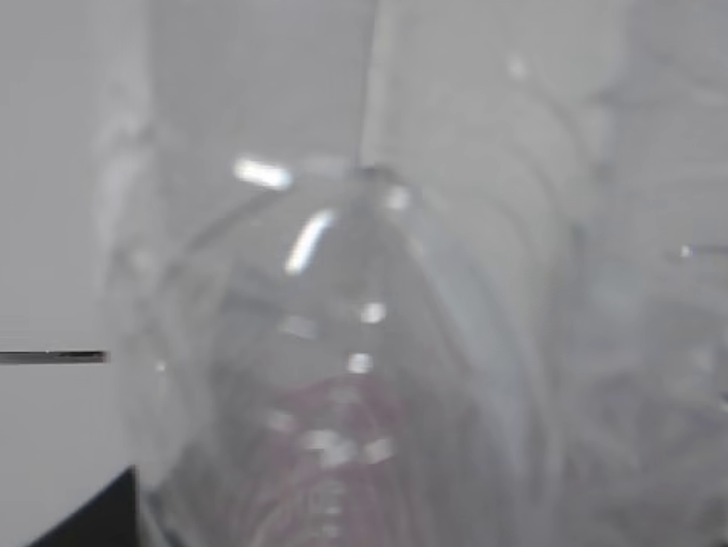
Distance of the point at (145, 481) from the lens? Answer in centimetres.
9.0 centimetres

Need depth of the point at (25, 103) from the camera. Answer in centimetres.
39.5 centimetres

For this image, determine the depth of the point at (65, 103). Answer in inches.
15.7 inches

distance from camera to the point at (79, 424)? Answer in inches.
16.1 inches

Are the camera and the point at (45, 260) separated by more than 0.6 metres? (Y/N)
N

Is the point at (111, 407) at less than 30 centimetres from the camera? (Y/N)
N

